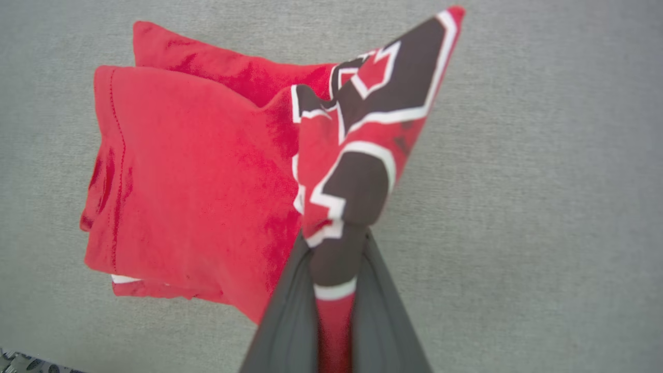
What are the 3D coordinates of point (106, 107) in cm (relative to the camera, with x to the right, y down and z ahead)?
(-14.0, -4.8, 15.5)

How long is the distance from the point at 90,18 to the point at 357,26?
236 mm

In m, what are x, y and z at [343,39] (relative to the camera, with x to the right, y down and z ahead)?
(0.010, -0.108, 0.189)

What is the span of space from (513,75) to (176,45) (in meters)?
0.23

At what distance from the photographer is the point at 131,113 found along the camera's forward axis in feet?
0.48

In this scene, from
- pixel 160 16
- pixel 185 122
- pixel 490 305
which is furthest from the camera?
pixel 160 16

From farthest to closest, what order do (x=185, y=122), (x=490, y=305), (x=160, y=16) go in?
(x=160, y=16)
(x=490, y=305)
(x=185, y=122)

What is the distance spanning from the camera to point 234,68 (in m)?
0.16

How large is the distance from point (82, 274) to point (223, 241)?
15.2 cm

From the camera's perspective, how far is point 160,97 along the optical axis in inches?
5.55

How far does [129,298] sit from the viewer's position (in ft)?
0.62

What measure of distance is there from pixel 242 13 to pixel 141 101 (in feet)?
0.36

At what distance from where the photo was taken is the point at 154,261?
15.1 cm

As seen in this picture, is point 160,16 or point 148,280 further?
point 160,16

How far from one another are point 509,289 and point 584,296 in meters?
0.05

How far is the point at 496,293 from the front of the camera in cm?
16.6

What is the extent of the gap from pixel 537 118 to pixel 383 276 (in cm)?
18.4

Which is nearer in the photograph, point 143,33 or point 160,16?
point 143,33

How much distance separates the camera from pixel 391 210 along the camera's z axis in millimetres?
173

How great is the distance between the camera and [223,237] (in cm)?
13.9

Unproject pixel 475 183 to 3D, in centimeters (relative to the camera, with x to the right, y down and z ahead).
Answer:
(9.9, 0.0, 17.1)

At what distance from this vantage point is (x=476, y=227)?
16.9cm

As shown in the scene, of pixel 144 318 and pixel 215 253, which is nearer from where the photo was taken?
pixel 215 253
